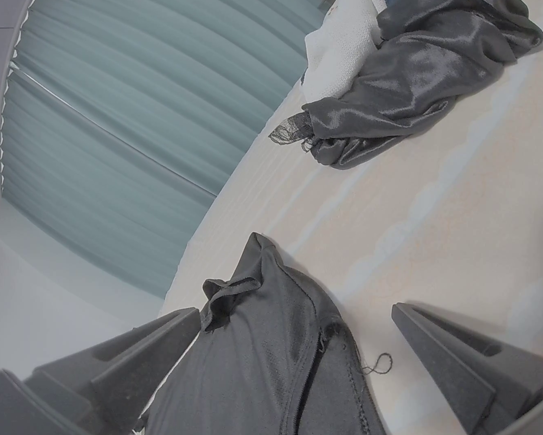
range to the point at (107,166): 57.6 in
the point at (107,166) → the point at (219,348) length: 73.6 in
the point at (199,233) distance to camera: 42.1 in
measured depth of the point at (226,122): 54.3 in
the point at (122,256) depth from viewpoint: 75.5 in
